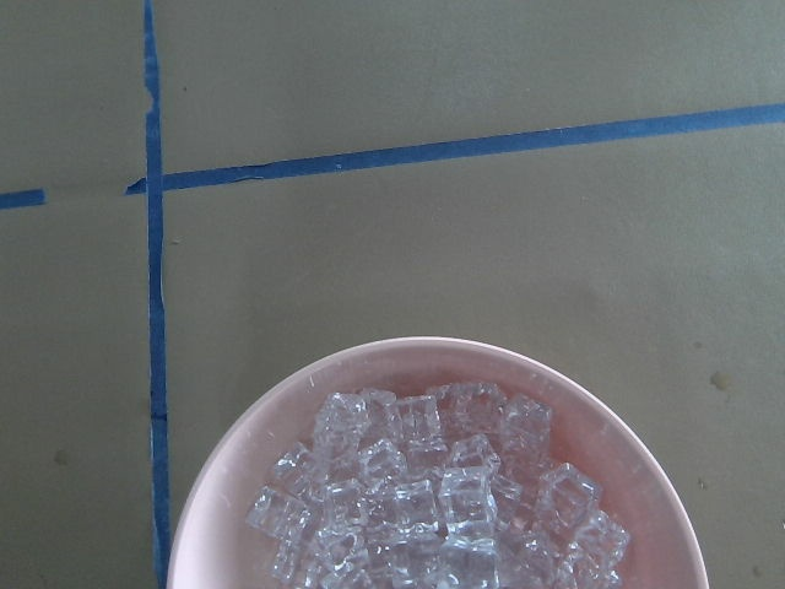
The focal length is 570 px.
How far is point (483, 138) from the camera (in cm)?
32.9
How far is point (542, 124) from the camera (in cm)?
32.6
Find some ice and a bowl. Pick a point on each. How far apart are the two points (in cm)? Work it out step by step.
Ice: at (467, 561), depth: about 25.7 cm
Bowl: at (218, 552), depth: about 25.2 cm
Gap in the image plane: about 11.2 cm
Depth gap = 25.7 - 25.2 = 0.5 cm
Total distance = sqrt(gap in the image plane^2 + depth gap^2) = sqrt(11.2^2 + 0.5^2) = 11.2 cm
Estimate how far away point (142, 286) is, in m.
0.342
